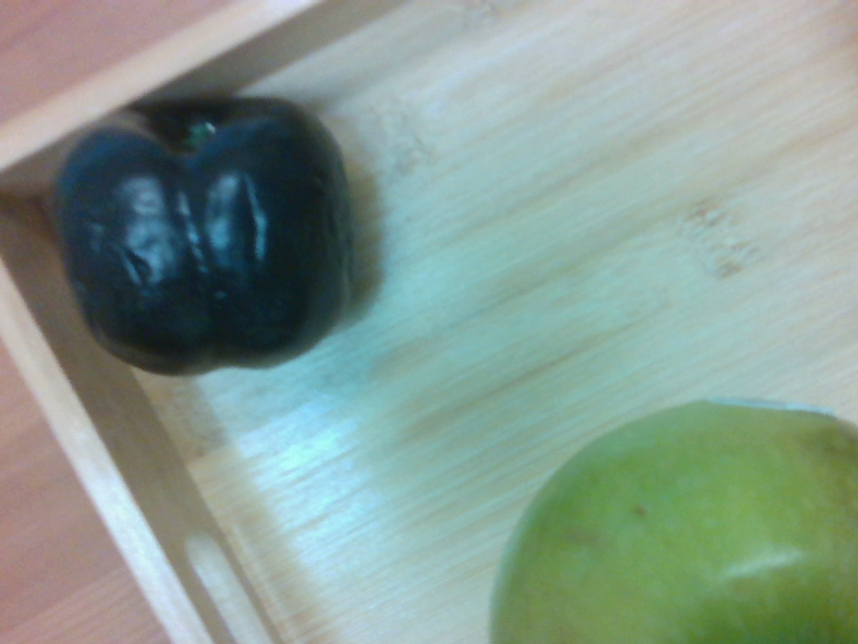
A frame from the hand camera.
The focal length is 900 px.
true width of the wrinkled black fruit: 58mm
sensor-to-wrinkled black fruit distance: 174mm
